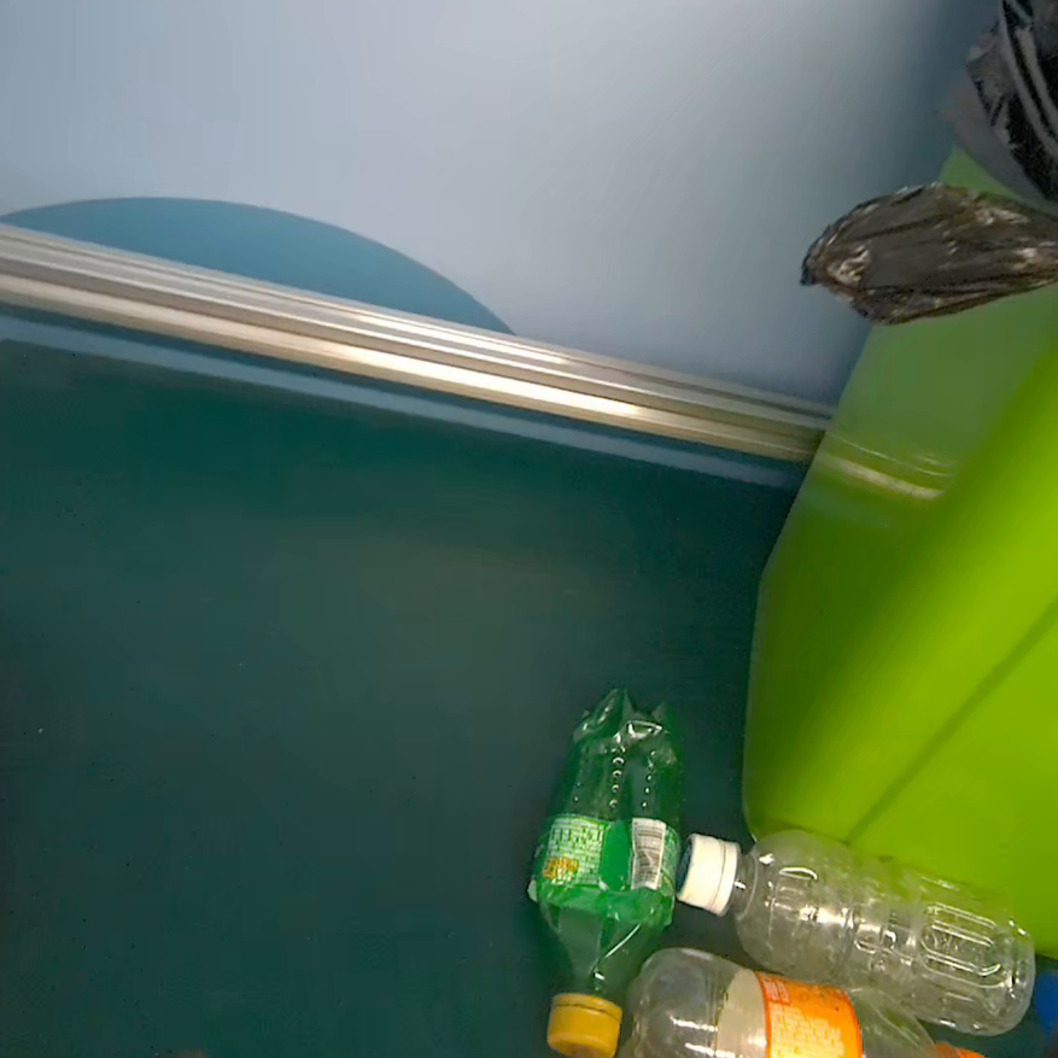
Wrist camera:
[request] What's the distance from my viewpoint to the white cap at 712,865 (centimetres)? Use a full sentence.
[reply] The camera is separated from the white cap at 712,865 by 37.4 cm.
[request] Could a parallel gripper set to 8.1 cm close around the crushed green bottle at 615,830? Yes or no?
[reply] yes
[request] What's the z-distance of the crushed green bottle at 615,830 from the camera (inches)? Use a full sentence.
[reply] From the viewpoint of this photo, the crushed green bottle at 615,830 is 14.9 in away.
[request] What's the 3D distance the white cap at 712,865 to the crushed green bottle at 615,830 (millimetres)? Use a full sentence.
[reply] The white cap at 712,865 and the crushed green bottle at 615,830 sit about 47 mm from each other.
